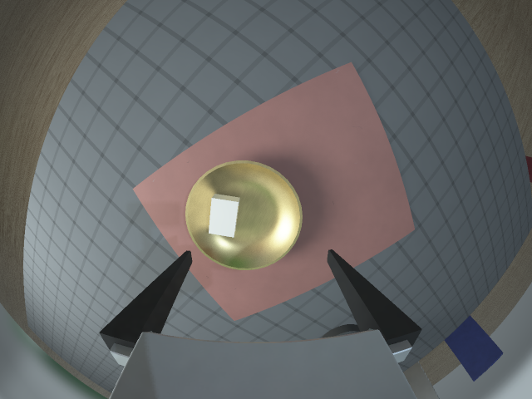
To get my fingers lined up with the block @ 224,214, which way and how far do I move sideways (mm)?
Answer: Left: 41 mm.
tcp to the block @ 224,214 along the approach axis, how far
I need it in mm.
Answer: 92 mm.
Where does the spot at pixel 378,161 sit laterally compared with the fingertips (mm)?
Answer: Right: 157 mm.
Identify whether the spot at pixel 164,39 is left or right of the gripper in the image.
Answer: Left.
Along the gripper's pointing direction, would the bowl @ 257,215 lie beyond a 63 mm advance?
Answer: Yep.
